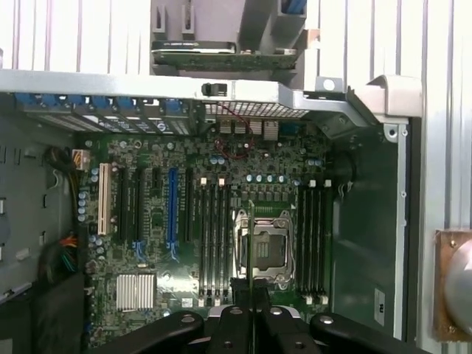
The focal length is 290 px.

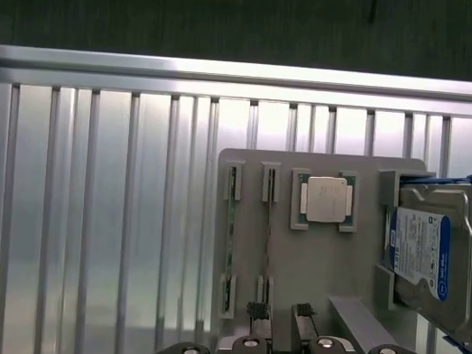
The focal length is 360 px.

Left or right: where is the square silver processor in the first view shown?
left
